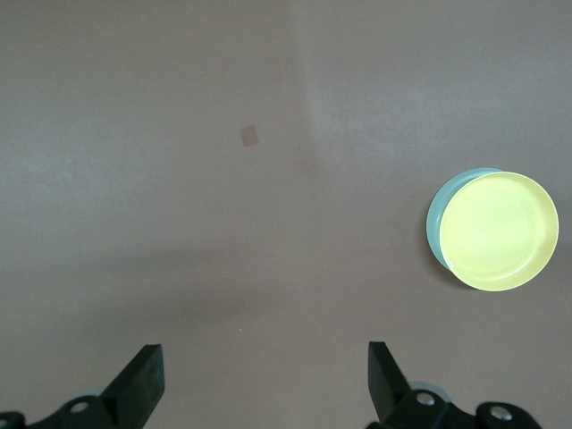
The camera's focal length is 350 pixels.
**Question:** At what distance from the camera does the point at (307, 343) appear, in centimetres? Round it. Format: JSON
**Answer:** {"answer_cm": 59}

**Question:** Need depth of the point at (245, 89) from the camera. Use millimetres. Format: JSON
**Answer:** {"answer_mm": 539}

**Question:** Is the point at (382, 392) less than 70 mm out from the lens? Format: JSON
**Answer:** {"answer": false}

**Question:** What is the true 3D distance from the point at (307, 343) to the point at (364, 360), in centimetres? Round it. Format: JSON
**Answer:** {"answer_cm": 10}

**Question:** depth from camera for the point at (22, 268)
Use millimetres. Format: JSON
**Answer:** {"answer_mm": 573}

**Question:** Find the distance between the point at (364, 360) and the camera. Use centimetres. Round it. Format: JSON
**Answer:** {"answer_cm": 59}

